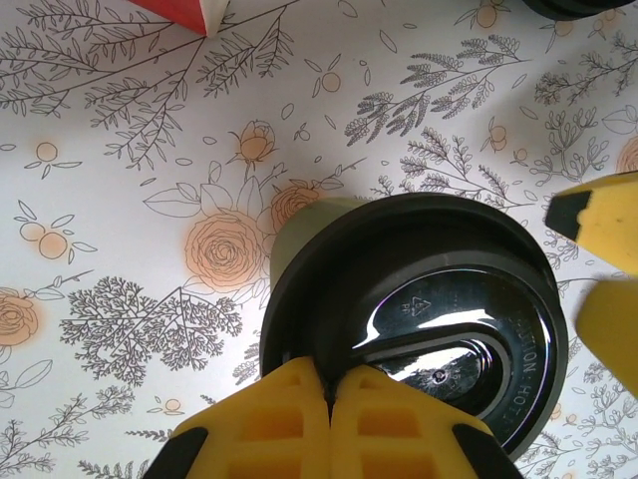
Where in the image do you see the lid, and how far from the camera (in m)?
(429,320), 0.092 m

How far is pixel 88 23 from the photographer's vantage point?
0.530 ft

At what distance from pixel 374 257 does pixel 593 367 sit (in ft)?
0.905

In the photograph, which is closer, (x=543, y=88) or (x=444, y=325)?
(x=444, y=325)

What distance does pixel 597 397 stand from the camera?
0.934 feet

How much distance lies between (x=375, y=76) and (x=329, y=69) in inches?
0.93

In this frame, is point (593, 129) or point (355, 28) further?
point (593, 129)

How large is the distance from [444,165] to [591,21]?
0.375ft

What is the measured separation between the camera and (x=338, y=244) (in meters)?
0.093

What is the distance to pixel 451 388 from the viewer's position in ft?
0.341

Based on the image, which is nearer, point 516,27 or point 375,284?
point 375,284

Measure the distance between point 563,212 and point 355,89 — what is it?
0.113 metres

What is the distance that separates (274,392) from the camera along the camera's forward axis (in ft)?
0.246

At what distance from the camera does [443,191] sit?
217 millimetres

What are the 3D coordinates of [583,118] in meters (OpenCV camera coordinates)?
(0.154, -0.072, 0.226)

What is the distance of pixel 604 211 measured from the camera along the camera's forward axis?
0.544 feet

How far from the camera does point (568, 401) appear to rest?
27.9cm

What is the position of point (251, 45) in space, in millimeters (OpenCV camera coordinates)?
(-33, -89, 178)
